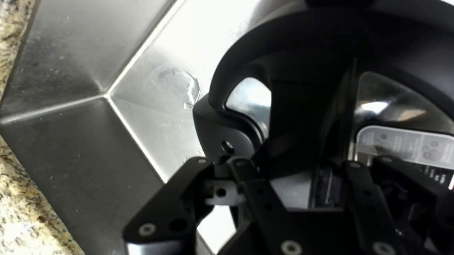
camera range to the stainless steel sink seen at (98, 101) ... 14.6 inches
